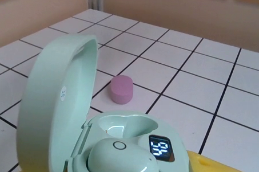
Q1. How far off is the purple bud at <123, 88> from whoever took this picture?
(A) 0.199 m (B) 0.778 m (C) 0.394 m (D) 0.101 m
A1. C

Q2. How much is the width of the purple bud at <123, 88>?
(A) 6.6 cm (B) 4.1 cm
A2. B

